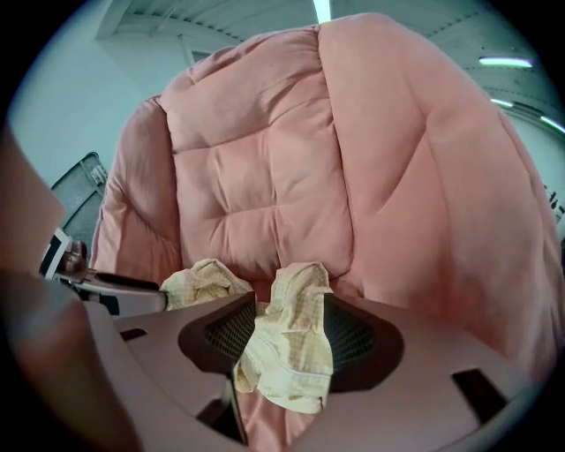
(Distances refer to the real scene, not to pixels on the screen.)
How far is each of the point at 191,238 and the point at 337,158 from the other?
327mm

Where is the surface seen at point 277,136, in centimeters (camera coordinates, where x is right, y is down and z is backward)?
(-1.3, -15.6, -20.4)

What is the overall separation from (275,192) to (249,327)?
0.20 metres

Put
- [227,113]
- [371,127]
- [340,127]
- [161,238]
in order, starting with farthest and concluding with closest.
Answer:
[161,238] → [227,113] → [340,127] → [371,127]

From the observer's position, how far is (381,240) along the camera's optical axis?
0.461 feet

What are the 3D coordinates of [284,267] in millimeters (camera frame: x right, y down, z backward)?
(-1, 75, -242)

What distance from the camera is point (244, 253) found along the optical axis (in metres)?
0.25

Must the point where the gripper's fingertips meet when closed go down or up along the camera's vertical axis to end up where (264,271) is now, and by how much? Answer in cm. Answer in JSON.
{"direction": "down", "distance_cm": 3.6}

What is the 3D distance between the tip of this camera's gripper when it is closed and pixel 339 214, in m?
0.14

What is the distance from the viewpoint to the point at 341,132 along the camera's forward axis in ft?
0.52

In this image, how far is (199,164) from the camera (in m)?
0.24

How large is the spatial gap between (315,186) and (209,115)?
0.806 ft

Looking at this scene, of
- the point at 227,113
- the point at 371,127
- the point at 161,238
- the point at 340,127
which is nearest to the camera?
the point at 371,127

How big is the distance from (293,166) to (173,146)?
290 millimetres

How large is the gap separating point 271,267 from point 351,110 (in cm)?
28.7

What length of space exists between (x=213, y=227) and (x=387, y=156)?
1.020ft

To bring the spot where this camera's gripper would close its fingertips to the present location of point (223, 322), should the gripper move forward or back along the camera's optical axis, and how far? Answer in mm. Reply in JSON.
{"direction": "back", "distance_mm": 50}

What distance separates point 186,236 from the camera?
263 millimetres

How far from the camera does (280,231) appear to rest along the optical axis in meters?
0.24

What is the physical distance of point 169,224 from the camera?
251 millimetres

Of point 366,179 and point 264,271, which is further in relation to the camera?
point 264,271

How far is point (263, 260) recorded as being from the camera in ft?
0.82

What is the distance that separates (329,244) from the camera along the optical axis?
0.671 ft

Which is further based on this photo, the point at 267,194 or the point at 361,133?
the point at 267,194

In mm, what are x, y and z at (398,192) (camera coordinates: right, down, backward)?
(120, -37, -114)

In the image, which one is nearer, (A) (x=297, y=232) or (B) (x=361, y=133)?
(B) (x=361, y=133)

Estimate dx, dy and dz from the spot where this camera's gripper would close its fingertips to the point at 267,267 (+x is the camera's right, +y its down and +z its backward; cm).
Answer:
(-2.7, 2.6, -14.8)
